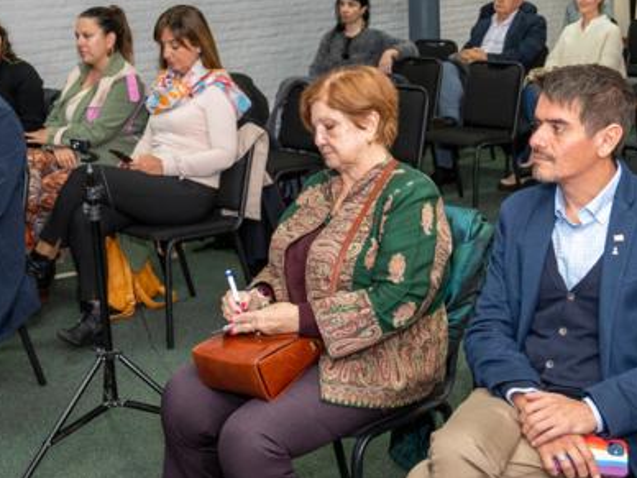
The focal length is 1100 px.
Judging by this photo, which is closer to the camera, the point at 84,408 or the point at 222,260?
the point at 84,408

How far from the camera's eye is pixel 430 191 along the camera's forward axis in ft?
8.31

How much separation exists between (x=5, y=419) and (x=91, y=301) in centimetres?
71

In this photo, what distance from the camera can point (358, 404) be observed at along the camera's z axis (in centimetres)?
250

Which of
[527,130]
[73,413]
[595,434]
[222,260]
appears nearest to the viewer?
[595,434]

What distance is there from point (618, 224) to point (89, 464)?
78.1 inches

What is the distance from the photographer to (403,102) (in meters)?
4.98

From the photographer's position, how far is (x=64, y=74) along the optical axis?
24.5ft

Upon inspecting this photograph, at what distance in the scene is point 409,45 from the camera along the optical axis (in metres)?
7.16

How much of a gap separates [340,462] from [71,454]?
36.1 inches

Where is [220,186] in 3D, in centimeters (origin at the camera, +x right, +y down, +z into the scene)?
(-40, -21, 457)

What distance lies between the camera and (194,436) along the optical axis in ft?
8.57

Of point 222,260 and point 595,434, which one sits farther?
point 222,260

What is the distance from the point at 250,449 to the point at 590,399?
75 cm

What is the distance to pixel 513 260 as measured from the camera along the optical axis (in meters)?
2.38

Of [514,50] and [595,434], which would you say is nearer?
[595,434]

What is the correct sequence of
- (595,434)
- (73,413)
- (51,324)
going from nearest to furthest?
(595,434) < (73,413) < (51,324)

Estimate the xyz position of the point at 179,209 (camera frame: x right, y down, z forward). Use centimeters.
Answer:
(-55, -12, 441)

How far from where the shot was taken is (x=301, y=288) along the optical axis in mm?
2700

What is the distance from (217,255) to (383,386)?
3.38 m

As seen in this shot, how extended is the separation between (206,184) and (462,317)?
200cm

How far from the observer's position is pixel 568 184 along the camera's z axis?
2.29 meters

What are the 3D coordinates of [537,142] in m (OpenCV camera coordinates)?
(0.45, -0.20, 2.25)
